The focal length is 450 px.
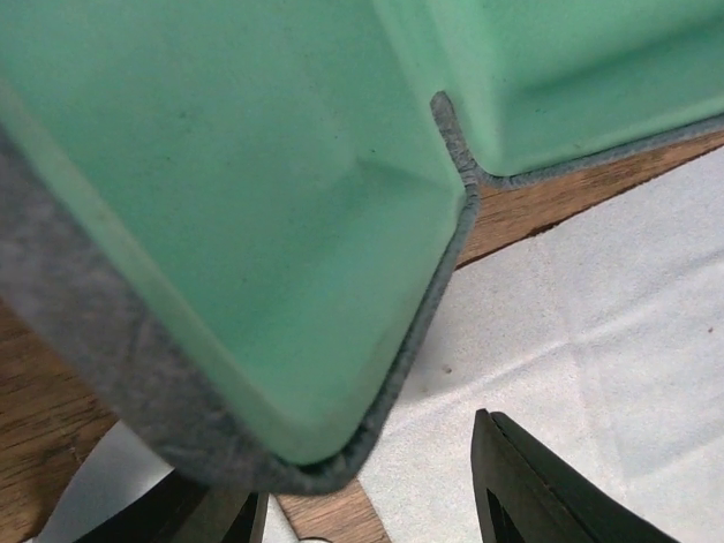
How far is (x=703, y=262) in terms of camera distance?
0.117m

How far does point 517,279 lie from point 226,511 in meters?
0.077

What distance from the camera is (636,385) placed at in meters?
0.123

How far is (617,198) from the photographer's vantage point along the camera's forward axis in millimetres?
106

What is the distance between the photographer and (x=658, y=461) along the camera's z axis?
133 mm

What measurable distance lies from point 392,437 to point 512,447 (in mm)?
42

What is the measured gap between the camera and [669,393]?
0.416 ft

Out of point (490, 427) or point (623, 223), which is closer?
point (490, 427)

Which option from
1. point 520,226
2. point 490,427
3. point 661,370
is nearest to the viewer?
point 490,427

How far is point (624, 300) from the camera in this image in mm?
114

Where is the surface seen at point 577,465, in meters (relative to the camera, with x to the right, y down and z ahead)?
(0.061, 0.055, 0.126)

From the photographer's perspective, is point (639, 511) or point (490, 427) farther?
point (639, 511)

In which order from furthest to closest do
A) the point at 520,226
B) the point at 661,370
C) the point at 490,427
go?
the point at 661,370
the point at 520,226
the point at 490,427

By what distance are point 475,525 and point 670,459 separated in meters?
0.065

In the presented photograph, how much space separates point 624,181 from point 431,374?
65 millimetres

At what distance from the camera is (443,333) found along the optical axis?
10.5 centimetres

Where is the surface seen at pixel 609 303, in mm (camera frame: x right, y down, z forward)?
(63, 8, 114)

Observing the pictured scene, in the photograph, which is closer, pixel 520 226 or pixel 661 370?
pixel 520 226

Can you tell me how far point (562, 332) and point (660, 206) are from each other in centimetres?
3.9

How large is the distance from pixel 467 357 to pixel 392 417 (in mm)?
23

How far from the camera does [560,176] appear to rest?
0.101 m

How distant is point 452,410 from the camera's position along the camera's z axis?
111mm

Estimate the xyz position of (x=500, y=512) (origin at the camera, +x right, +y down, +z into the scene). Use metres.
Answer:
(0.024, 0.042, 0.078)
